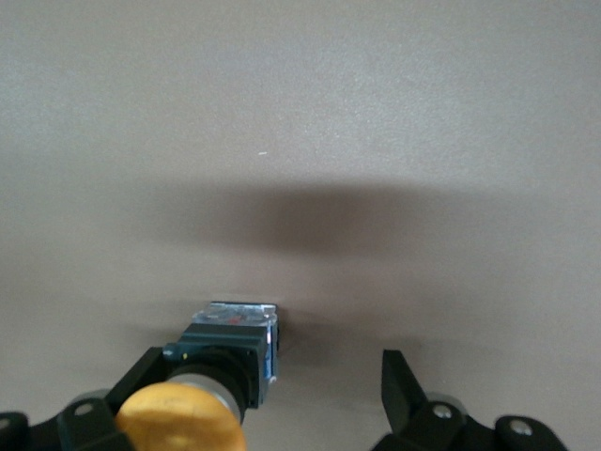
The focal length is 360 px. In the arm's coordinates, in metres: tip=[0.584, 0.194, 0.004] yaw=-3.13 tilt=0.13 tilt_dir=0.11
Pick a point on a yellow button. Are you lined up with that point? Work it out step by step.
Yellow button: at (179, 419)
Where the gripper would land: (278, 359)
Offset right in the picture ≈ -0.015 m
Offset up in the picture ≈ 0.015 m (as if seen from straight overhead; perspective puts the point's pixel below the landing spot)
Picture right, in the arm's axes = (cos(yaw), sin(yaw)) = (cos(-3.13), sin(-3.13)) = (-1.000, -0.012)
Picture up, in the arm's axes = (-sin(yaw), cos(yaw)) = (0.012, -1.000)
Move = offset right * picture right + offset up * picture up = -0.015 * (-1.000, -0.012) + 0.015 * (0.012, -1.000) = (0.015, -0.015) m
Goal = tip + move = (0.584, 0.194) + (0.015, -0.015) = (0.599, 0.179) m
Distance to move = sqrt(0.015^2 + (-0.015)^2) = 0.021 m
Lined up (within 0.02 m)? 0.021 >= 0.02, so no
